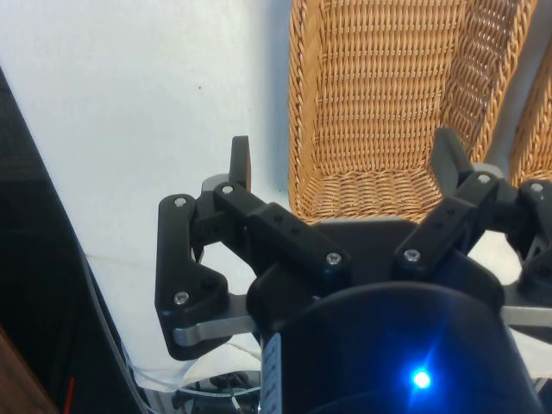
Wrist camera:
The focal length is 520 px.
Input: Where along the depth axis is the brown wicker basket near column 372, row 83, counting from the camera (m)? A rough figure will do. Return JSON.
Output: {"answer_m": 0.53}
